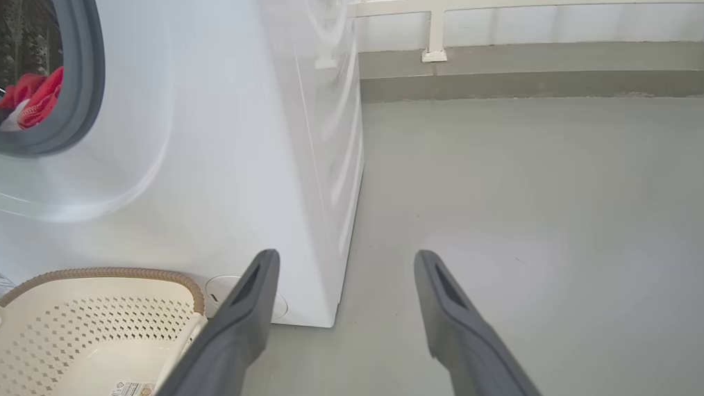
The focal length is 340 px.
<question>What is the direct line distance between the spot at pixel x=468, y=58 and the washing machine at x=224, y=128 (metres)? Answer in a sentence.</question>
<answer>My estimate is 1.03 meters.</answer>
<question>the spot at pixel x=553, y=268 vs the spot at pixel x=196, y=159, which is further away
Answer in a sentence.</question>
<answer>The spot at pixel x=553, y=268 is the farther one.</answer>
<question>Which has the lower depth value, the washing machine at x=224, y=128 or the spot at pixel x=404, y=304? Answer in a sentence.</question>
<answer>The washing machine at x=224, y=128 is in front.</answer>
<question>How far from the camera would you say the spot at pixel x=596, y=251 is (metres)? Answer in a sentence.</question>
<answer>It's 0.57 meters away.</answer>
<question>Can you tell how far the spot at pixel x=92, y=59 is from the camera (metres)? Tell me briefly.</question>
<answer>0.27 meters from the camera.</answer>
